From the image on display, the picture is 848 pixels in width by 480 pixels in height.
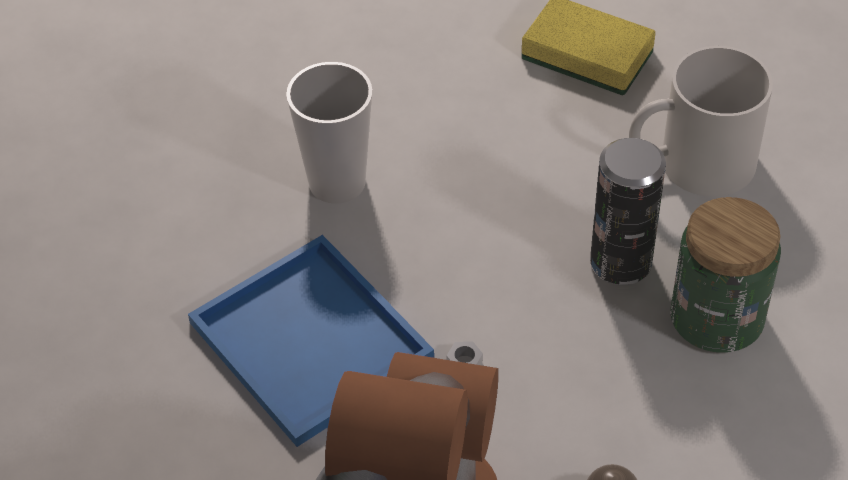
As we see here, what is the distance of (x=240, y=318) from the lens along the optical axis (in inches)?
55.20

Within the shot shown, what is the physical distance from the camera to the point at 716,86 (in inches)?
58.76

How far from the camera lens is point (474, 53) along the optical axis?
160.5cm

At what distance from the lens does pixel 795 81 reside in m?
1.573

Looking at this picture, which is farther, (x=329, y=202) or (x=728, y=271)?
(x=329, y=202)

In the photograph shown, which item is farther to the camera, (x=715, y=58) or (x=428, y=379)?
(x=715, y=58)

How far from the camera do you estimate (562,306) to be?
140.8 centimetres

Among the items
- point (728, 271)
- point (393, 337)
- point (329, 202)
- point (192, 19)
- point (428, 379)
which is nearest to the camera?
point (428, 379)

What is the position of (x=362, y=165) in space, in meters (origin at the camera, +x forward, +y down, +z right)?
(1.462, -0.065, -0.054)

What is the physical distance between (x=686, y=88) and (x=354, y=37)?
33.6cm

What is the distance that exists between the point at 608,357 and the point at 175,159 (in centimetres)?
44.1

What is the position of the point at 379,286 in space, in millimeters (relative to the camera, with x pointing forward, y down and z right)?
(1425, 40, -38)

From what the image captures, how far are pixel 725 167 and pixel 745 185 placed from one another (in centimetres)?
4.5

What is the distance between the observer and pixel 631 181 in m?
1.319

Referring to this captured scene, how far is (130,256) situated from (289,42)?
293mm

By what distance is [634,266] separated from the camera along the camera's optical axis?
4.588 ft

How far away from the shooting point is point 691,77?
1.477 metres
